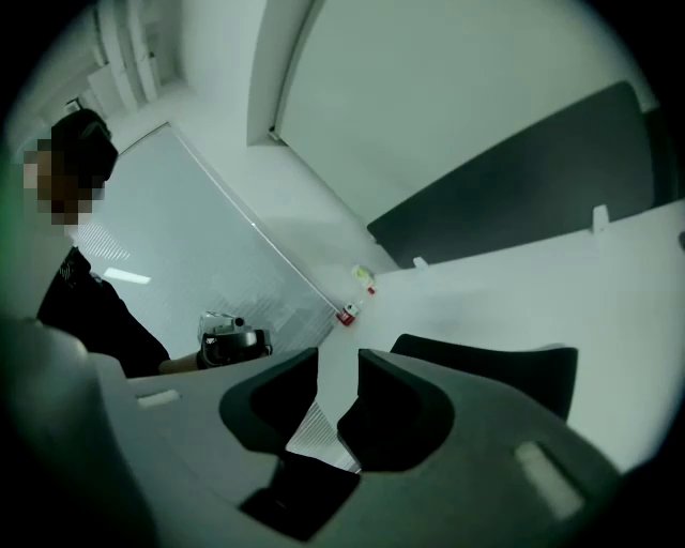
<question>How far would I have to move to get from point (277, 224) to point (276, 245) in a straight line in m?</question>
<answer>around 0.104 m</answer>
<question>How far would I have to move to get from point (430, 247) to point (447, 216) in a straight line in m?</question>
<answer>around 0.127 m</answer>
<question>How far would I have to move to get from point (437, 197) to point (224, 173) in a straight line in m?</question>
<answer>around 0.864 m</answer>
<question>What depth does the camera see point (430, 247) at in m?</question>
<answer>around 0.469 m</answer>
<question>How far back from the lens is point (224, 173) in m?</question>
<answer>around 0.584 m</answer>
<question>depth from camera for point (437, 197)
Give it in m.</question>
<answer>around 0.345 m</answer>
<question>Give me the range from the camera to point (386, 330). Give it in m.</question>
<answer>around 0.472 m</answer>
